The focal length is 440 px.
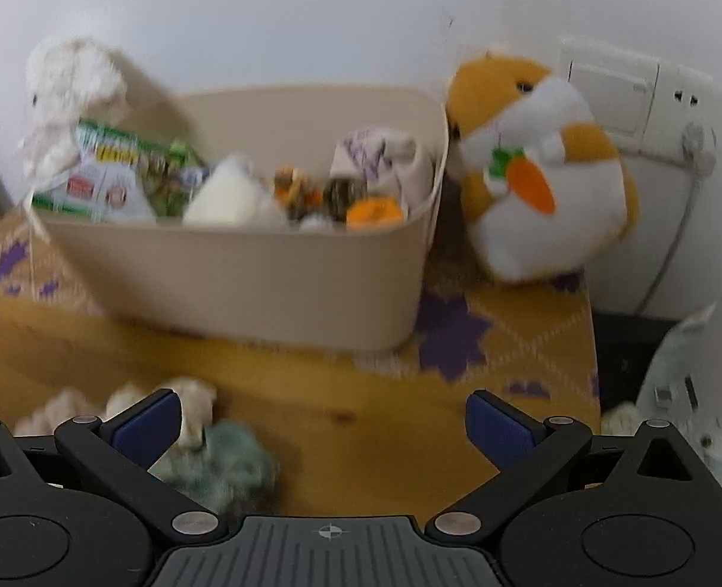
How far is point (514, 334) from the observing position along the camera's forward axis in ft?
0.999

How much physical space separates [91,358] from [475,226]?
12.35 inches

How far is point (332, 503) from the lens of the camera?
0.231 metres

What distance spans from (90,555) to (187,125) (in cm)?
42.8

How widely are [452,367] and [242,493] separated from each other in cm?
15.7

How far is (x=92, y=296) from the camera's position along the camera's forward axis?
0.314 metres

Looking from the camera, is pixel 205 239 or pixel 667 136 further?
pixel 667 136

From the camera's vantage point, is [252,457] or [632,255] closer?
[252,457]

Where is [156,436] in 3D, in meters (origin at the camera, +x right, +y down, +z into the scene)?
(-0.052, 0.038, 0.103)

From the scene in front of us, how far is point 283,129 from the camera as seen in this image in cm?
38.4

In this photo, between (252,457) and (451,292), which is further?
(451,292)

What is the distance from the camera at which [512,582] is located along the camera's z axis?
0.149ft

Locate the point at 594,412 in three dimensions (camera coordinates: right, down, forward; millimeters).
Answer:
(153, 77, 255)

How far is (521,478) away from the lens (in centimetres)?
7.0

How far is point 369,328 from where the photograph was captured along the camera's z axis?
27.0 cm

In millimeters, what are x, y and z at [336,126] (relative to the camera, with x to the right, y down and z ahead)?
(-20, -146, 373)

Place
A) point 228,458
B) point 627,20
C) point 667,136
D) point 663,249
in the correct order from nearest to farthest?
point 228,458 < point 627,20 < point 667,136 < point 663,249

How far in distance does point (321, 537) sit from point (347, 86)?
35.8 cm

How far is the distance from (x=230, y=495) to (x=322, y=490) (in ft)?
0.207

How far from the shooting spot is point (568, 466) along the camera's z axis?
7.4cm

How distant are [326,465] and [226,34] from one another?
14.03 inches

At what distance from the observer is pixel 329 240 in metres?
0.210

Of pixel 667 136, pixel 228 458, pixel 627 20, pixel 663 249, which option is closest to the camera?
pixel 228 458
